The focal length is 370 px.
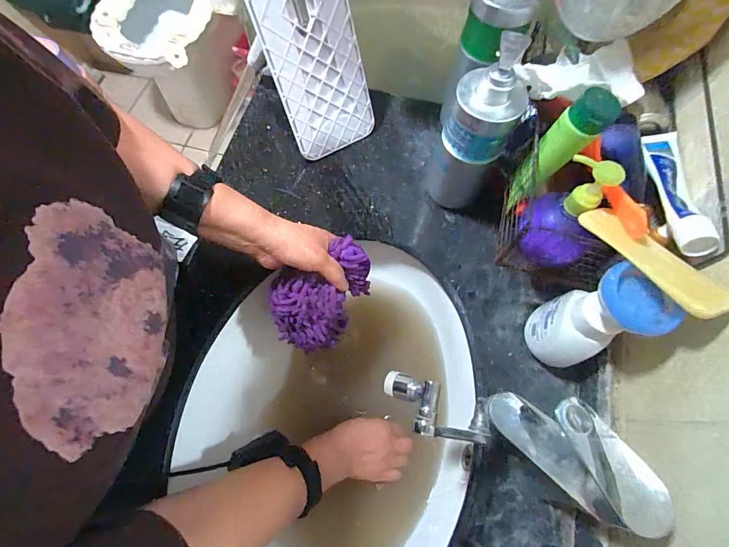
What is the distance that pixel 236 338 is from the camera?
51.5 cm

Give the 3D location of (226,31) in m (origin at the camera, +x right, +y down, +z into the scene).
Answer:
(-0.439, -0.766, 1.170)

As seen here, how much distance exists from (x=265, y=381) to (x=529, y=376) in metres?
0.356

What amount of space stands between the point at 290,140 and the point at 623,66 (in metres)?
0.437

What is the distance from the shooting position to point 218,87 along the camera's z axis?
1.349 metres

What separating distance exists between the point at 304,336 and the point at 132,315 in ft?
0.758

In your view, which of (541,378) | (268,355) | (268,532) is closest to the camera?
(268,532)

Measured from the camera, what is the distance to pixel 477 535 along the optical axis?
397 millimetres

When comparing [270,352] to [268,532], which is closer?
[268,532]

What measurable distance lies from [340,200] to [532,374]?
0.345 metres

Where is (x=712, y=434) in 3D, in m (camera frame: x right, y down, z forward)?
(0.263, 0.122, 0.286)

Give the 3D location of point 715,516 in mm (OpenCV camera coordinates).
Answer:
(252, 174, 272)

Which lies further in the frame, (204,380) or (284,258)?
(204,380)

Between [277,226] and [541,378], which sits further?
[541,378]

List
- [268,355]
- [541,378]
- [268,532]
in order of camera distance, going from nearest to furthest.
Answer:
[268,532] → [541,378] → [268,355]

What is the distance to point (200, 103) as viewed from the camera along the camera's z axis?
1389mm

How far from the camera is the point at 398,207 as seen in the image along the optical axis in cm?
54.5

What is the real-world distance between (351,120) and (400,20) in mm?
936

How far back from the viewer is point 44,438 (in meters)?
0.186

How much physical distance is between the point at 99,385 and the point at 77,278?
0.065m

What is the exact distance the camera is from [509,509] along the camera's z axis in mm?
406

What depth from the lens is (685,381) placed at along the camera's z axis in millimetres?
326

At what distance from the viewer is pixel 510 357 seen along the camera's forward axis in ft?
1.523
